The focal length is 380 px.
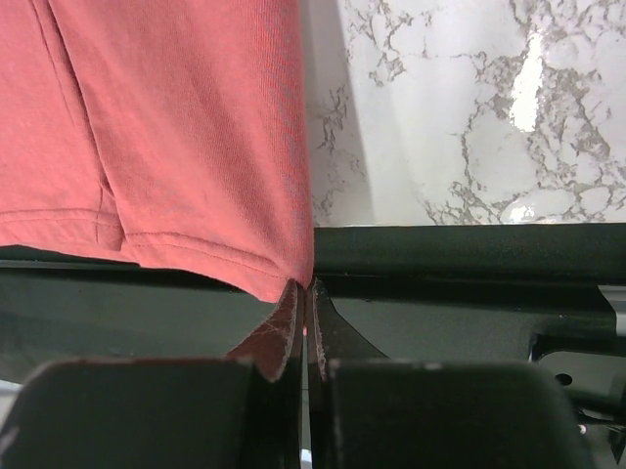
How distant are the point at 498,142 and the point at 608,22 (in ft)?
0.137

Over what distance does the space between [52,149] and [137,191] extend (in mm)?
60

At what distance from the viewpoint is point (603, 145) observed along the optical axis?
0.121 meters

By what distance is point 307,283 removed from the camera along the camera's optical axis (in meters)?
0.154

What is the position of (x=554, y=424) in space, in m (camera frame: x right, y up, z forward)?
(0.020, -0.015, 0.031)

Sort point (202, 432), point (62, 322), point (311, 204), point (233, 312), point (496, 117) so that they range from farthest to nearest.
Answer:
point (62, 322), point (233, 312), point (311, 204), point (496, 117), point (202, 432)

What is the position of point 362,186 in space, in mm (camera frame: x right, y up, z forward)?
(21, 20, 156)

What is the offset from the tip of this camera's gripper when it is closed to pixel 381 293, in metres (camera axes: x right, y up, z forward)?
(0.034, -0.006, 0.026)

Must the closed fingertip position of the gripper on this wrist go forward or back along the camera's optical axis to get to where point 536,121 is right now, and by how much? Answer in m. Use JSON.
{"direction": "back", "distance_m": 0.024}

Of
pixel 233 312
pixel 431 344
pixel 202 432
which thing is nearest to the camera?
pixel 202 432

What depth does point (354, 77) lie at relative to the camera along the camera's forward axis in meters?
0.138

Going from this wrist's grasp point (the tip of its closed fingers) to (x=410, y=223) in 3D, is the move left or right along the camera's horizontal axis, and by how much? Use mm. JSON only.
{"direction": "right", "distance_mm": 42}

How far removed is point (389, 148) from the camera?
14.5cm

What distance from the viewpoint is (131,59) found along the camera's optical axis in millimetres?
159

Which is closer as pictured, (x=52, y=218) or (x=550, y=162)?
(x=550, y=162)

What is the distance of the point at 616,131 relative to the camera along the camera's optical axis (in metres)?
0.119

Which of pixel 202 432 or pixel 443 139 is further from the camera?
pixel 443 139

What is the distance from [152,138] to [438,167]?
126 millimetres

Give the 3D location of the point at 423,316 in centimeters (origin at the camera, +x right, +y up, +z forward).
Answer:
(5.0, -3.6, 17.1)

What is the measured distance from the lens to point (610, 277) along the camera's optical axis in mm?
145

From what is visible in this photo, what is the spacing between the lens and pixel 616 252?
0.137m

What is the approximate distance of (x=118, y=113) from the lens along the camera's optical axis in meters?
0.177

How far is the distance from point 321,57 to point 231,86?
0.118ft

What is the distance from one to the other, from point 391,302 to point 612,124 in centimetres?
10.3

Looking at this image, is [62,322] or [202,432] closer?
[202,432]

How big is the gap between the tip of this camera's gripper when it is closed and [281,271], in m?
0.016

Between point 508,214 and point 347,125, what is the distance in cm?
6.8
